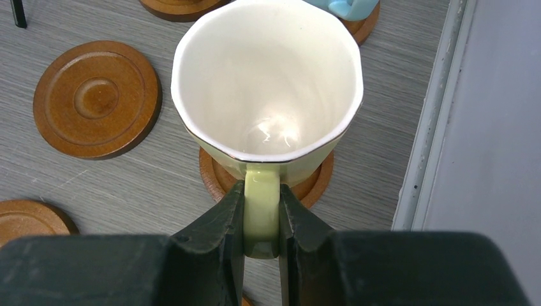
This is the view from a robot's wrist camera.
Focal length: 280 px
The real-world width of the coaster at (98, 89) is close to 111 millimeters.
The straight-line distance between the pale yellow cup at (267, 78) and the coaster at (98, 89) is 174 millimeters.
